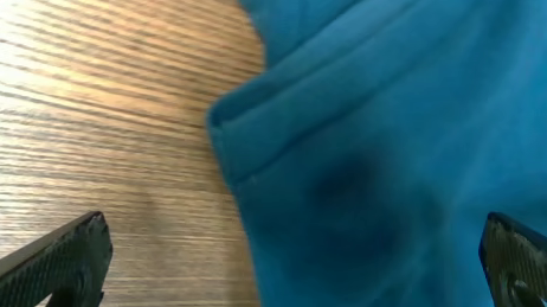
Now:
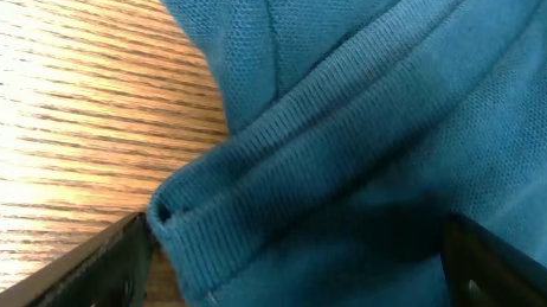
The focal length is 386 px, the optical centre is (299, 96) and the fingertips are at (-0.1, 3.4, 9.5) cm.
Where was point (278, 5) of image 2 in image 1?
out of view
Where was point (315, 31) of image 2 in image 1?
[329, 0]
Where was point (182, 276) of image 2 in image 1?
[229, 166]
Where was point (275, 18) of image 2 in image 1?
out of view
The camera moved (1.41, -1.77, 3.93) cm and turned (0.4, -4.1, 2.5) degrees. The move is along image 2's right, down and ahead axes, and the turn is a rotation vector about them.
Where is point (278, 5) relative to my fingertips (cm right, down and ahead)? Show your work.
In image 1: out of view, so can't triangulate
Depth ≈ 8.4 cm
Right of the camera = (x − centre x) × depth ÷ focal length = (278 − 299) × 8.4 ÷ 386 = -0.5 cm
Down from the camera = (y − centre y) × depth ÷ focal length = (5 − 96) × 8.4 ÷ 386 = -2.0 cm
From the fingertips = (right, down, depth) − fingertips = (-0.5, -2.0, 8.4) − (-0.1, 3.4, 9.5) = (-0.4, -5.4, -1.1) cm
Between the fingers? no
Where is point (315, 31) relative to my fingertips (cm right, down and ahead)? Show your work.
In image 1: (329, 0)
Lens distortion: small
Corrected for the turn = (329, 0) rotated by (-0.4, 4.1, -2.5) degrees = (353, 0)
Parallax in x = 353 − 315 = 38 px
Pixels from centre = 353 − 299 = 54 px
Depth = (focal length × move right − pixels from centre × move ahead) ÷ parallax = (386 × 1.41 − 54 × 3.93) ÷ 38 = (544.26 − 212.22) ÷ 38 = 332.04 ÷ 38 = 8.7 cm
Right of the camera = (x − centre x) × depth ÷ focal length = (315 − 299) × 8.7 ÷ 386 = 0.4 cm
Down from the camera = (y − centre y) × depth ÷ focal length = (31 − 96) × 8.7 ÷ 386 = -1.5 cm
From the fingertips = (right, down, depth) − fingertips = (0.4, -1.5, 8.7) − (-0.1, 3.4, 9.5) = (0.5, -4.9, -0.8) cm
Between the fingers? no
